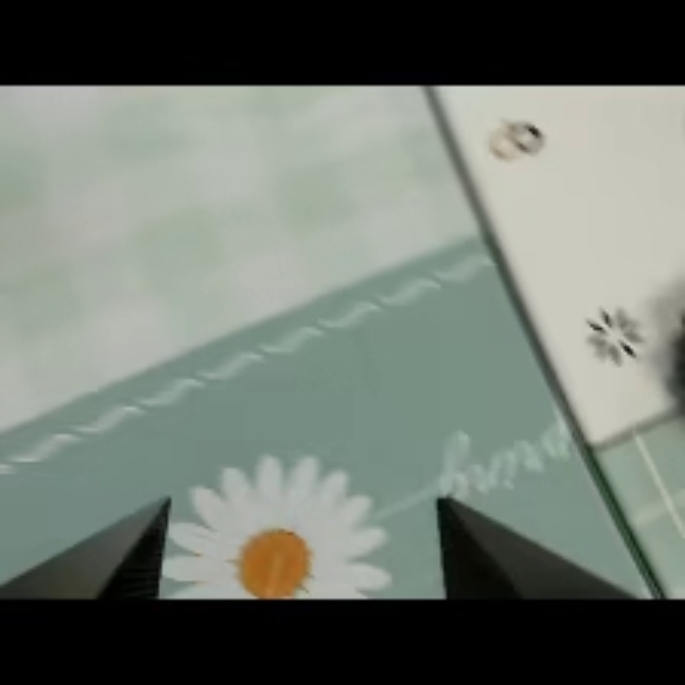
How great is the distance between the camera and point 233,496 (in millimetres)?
389

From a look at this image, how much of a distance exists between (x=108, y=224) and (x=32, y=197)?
47 mm

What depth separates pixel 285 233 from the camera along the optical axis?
0.418 meters

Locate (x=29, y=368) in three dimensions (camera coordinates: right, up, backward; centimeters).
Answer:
(-14.9, 0.7, -38.9)

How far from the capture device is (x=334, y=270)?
0.417 metres

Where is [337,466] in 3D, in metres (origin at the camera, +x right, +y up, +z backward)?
(0.023, -0.049, -0.399)

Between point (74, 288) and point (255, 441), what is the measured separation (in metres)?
0.136

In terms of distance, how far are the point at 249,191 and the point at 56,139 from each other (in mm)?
117

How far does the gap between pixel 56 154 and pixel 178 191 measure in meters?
0.075

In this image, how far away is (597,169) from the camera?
437 millimetres

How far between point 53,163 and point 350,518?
0.270 m

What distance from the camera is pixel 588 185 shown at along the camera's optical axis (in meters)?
0.435

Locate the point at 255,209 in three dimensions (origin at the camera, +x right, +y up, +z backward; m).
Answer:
(-0.025, 0.102, -0.419)

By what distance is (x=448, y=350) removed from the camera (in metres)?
0.413

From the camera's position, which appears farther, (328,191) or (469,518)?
(328,191)

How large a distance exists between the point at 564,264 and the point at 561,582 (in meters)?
0.330

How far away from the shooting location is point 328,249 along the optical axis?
0.419m

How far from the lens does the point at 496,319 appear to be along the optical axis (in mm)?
419

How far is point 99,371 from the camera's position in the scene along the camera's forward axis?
39.4 cm

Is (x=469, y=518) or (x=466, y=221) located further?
(x=466, y=221)
